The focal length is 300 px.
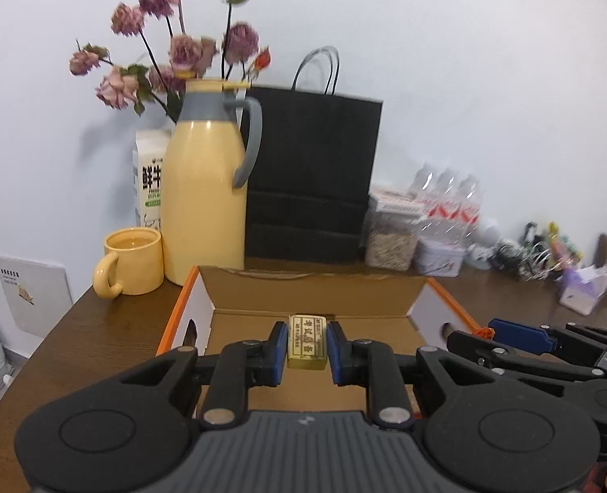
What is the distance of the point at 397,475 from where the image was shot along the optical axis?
0.129 feet

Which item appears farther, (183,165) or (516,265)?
(516,265)

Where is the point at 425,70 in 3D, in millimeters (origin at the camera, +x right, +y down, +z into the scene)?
(278, -409, 563)

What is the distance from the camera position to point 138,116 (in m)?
0.575

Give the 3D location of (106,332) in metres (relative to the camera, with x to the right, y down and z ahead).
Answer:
(-0.255, 0.109, 0.313)

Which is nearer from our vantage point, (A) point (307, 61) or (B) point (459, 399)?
(B) point (459, 399)

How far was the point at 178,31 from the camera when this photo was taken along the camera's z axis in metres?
0.505

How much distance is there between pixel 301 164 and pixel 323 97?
0.133 m

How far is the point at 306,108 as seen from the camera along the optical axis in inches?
19.88

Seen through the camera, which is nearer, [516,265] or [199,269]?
[199,269]

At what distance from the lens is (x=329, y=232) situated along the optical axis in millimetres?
580

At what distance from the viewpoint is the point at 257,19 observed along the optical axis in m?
0.509

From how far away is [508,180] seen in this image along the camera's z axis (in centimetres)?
66.6

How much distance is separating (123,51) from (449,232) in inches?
35.56

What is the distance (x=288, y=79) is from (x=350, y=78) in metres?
0.135

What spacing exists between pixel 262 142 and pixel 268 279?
0.273 metres

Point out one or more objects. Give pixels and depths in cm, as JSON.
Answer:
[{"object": "small gold block", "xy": [306, 342], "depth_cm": 12.6}, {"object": "open cardboard box", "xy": [309, 300], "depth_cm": 40.5}]

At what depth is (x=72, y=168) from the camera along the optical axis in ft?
1.969
